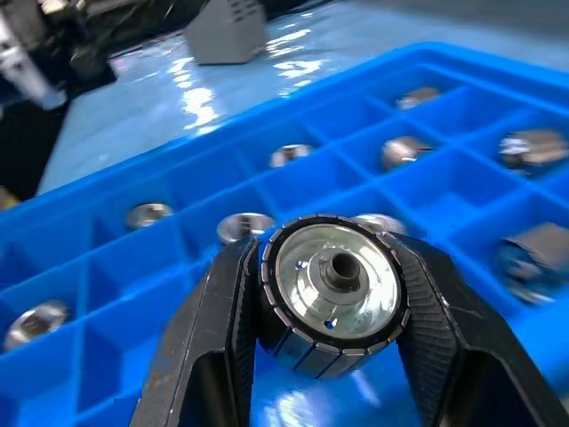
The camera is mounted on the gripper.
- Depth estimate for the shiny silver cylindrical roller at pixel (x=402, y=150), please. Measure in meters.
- 0.207 meters
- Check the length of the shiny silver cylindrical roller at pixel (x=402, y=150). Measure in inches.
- 1.0 inches
